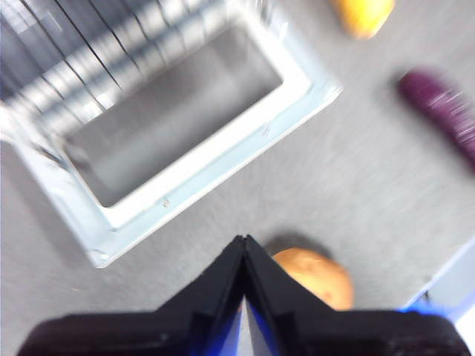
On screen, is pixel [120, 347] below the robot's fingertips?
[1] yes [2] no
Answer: 1
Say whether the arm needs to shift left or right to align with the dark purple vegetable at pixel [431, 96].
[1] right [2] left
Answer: 1
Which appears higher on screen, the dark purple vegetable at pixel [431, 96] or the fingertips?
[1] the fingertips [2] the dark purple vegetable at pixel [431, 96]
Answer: 2
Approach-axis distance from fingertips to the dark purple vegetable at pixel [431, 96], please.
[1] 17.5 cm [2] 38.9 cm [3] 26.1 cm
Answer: 3
